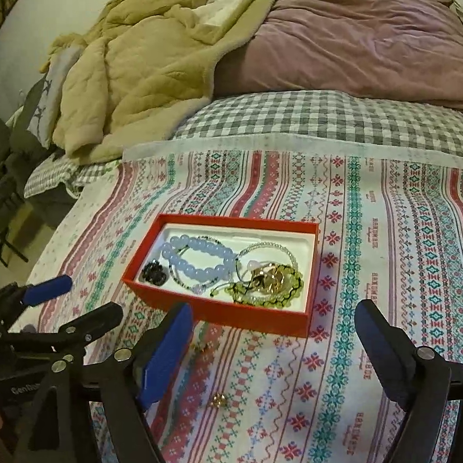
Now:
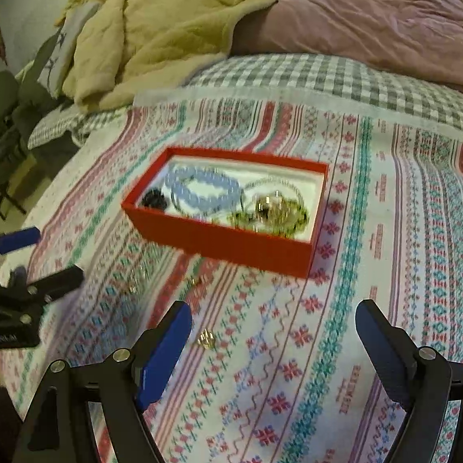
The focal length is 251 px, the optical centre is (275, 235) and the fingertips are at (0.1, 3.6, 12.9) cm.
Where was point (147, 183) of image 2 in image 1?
[144, 254]
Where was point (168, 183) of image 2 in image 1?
[164, 254]
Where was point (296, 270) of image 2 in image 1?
[296, 331]
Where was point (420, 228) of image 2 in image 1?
[414, 270]
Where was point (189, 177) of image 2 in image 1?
[184, 247]
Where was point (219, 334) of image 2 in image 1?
[230, 396]
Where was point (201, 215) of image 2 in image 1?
[200, 287]
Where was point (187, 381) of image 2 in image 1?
[205, 437]
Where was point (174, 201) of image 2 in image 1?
[172, 272]
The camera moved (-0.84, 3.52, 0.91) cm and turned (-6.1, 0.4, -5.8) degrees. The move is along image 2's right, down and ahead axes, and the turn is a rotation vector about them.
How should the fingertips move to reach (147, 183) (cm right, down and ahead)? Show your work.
Same point in image 1: (144, 254)
Lens distortion: too large to triangulate
Depth by eye ≈ 23.5 cm
Right of the camera ≈ -13.5 cm
Down from the camera ≈ -5.6 cm
From the fingertips = (right, down, depth) − fingertips = (-13.5, -5.6, 23.5) − (0.1, 3.6, 12.9) = (-13.6, -9.2, 10.6) cm
Between the fingers? no
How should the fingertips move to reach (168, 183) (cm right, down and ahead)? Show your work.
Same point in image 1: (164, 254)
Lens distortion: too large to triangulate
Depth by eye ≈ 23.4 cm
Right of the camera ≈ -10.9 cm
Down from the camera ≈ -5.3 cm
From the fingertips = (right, down, depth) − fingertips = (-10.9, -5.3, 23.4) − (0.1, 3.6, 12.9) = (-11.0, -8.9, 10.5) cm
Between the fingers? no
